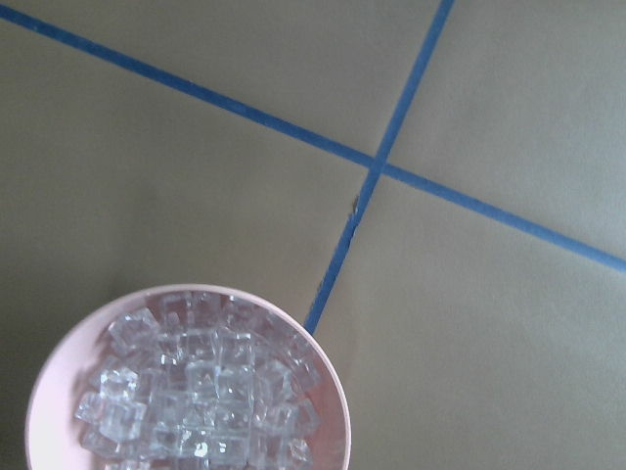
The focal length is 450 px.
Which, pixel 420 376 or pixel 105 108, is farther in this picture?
pixel 420 376

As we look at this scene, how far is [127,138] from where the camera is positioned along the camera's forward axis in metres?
0.363

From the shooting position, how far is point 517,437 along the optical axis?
1.296ft

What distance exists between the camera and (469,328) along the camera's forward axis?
386 millimetres

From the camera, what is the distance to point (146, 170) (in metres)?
0.365

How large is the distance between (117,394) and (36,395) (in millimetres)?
53

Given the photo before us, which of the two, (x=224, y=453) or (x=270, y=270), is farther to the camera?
(x=270, y=270)

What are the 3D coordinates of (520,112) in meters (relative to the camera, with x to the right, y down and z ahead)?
(0.170, -0.100, 0.373)

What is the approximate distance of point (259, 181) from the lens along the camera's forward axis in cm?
36.9

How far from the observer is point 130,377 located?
12.48 inches

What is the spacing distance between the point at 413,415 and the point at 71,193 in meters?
0.340

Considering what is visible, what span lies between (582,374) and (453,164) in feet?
0.708

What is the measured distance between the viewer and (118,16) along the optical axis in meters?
0.356

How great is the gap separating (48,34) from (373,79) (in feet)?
0.851

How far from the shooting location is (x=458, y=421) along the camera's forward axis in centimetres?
39.2

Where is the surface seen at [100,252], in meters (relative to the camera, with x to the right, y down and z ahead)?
(-0.175, 0.015, 0.369)

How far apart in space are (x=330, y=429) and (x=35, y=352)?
0.822 feet

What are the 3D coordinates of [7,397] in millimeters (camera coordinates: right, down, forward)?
(-255, 136, 374)

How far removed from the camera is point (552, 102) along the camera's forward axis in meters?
0.373

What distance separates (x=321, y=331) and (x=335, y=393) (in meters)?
0.094

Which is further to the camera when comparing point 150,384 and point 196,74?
point 196,74
